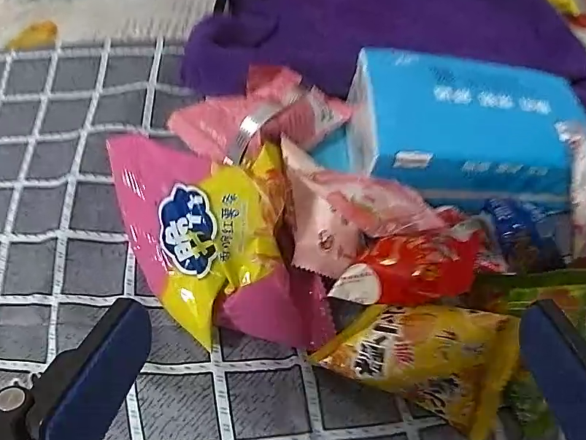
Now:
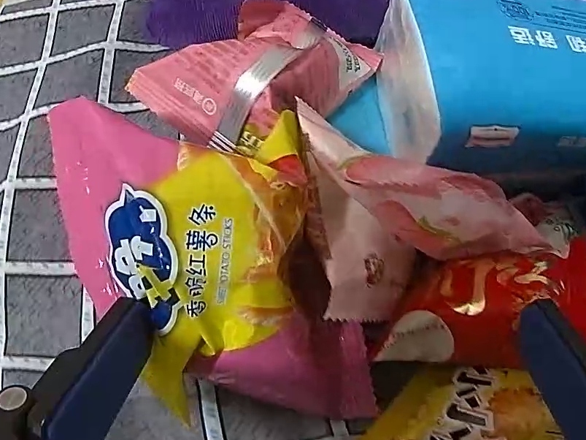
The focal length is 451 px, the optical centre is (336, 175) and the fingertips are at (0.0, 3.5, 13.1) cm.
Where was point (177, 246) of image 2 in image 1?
[216, 216]
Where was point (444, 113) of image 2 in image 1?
[380, 146]
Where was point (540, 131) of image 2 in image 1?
[448, 158]
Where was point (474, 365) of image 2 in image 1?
[396, 305]
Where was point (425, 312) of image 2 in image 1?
[360, 264]
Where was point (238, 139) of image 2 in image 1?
[240, 159]
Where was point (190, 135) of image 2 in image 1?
[213, 156]
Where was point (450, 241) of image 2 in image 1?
[379, 223]
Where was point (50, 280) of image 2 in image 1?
[102, 244]
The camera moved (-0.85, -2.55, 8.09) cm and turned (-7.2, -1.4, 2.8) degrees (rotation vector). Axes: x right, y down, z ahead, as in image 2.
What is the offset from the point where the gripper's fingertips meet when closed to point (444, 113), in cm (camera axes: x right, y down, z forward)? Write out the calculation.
Match in image 1: (380, 146)
Lens distortion: small
Corrected for the turn = (380, 146) rotated by (7.2, 1.4, -2.8) degrees = (389, 86)
Shift in x = 389 - 444 = -55 px
Pixels from centre = 389 - 336 = 53 px
Depth = (focal length × move right - pixels from centre × move ahead) / shift = (451 × (-0.85) - 53 × 8.09) / (-55) = (-383.35 - 428.77) / (-55) = -812.12 / (-55) = 14.8 cm
Right of the camera ≈ 3.7 cm
Down from the camera ≈ -2.1 cm
From the fingertips = (right, down, depth) - fingertips = (3.7, -2.1, 14.8) - (0.0, 3.5, 13.1) = (3.7, -5.6, 1.7) cm
If I closed now, would that point be between the fingertips? no
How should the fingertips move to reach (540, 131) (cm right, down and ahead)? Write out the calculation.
Match in image 1: (448, 158)
Lens distortion: too large to triangulate
Depth ≈ 14.6 cm
Right of the camera ≈ 7.2 cm
Down from the camera ≈ -1.5 cm
From the fingertips = (right, down, depth) - fingertips = (7.2, -1.5, 14.6) - (0.0, 3.5, 13.1) = (7.2, -5.0, 1.5) cm
If I closed now, would that point be between the fingertips? no
